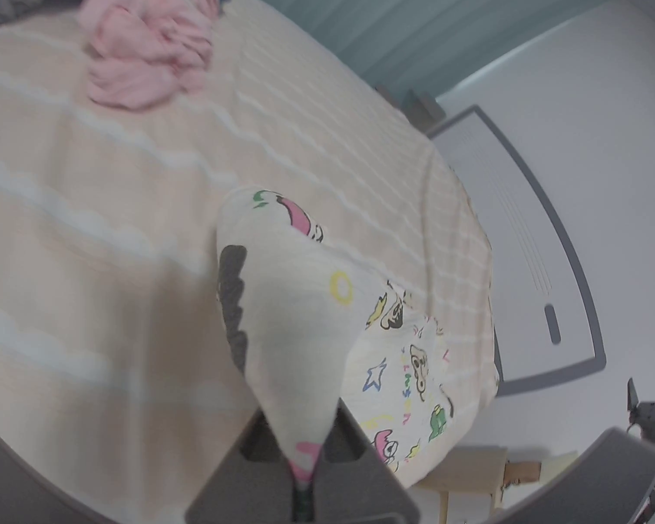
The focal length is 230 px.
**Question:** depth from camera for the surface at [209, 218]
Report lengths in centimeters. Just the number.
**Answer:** 14.9

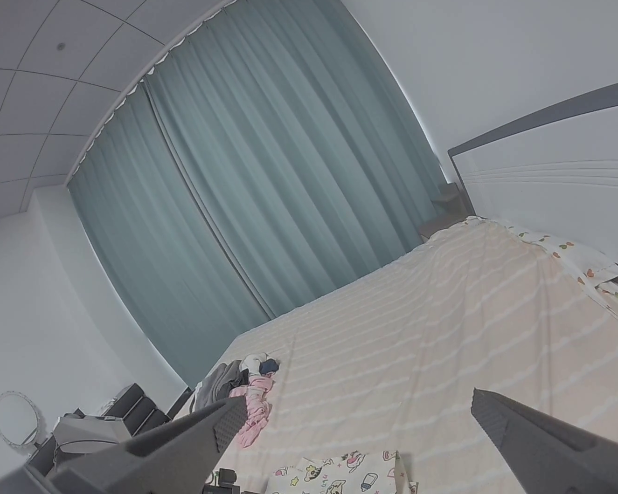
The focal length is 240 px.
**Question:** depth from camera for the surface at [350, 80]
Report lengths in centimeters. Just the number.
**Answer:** 155.2

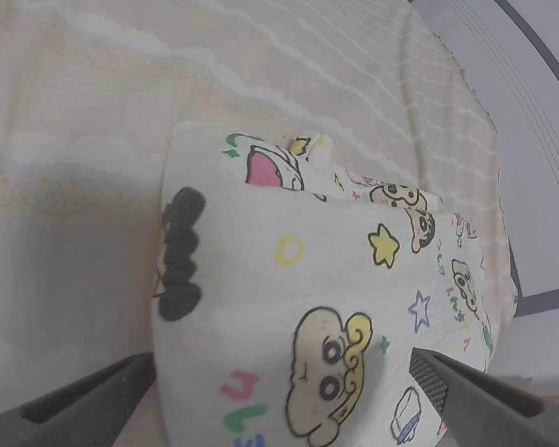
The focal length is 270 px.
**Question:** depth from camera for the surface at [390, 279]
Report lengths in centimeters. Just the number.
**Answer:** 11.7

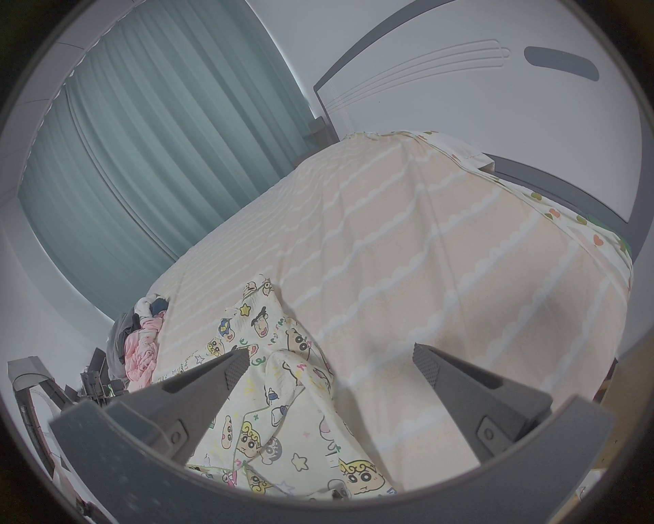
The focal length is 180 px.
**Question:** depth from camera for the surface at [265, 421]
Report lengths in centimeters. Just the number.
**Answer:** 17.9

